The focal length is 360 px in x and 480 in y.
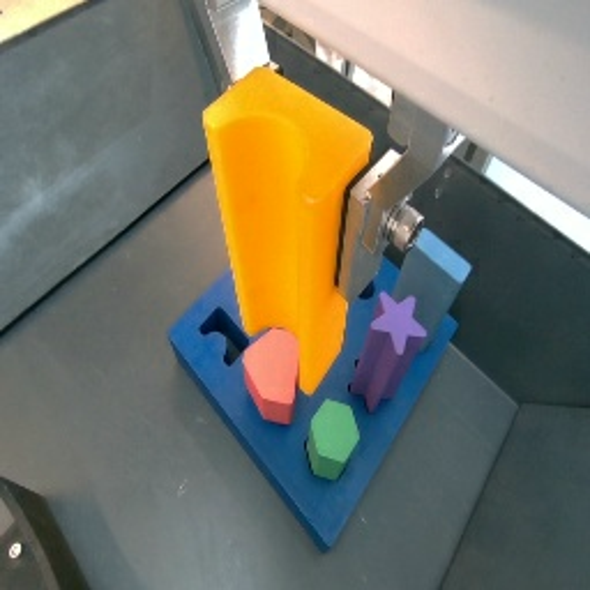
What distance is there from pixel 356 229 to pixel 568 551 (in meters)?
0.329

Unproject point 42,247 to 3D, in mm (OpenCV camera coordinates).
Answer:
(-310, -45, 450)

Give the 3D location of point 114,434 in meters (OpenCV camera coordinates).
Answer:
(-0.190, 0.114, 0.391)

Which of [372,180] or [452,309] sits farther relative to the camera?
[452,309]

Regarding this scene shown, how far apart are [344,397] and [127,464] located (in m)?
0.234

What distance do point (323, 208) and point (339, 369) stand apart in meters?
0.283

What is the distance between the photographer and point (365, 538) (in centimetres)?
35.5

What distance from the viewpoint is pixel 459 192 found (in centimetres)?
37.7

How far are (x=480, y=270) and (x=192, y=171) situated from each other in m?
0.414

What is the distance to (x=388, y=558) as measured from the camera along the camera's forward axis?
34.8 centimetres

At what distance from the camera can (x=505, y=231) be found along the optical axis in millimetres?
357

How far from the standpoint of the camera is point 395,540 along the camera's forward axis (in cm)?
35.5

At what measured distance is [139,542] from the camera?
348 mm

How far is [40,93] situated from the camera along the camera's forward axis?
1.475ft

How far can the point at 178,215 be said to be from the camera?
1.713 ft

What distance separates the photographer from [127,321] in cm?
44.8

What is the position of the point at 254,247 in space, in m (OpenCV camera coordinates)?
(-0.014, -0.015, 0.152)

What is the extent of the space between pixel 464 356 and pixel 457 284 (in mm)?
168

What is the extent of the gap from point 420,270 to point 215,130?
0.849ft

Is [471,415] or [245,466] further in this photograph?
[471,415]

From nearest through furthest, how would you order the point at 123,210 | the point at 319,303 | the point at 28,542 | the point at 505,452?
the point at 319,303 → the point at 28,542 → the point at 505,452 → the point at 123,210

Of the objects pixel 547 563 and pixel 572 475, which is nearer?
pixel 547 563

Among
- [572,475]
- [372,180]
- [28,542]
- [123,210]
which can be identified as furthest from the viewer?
[123,210]
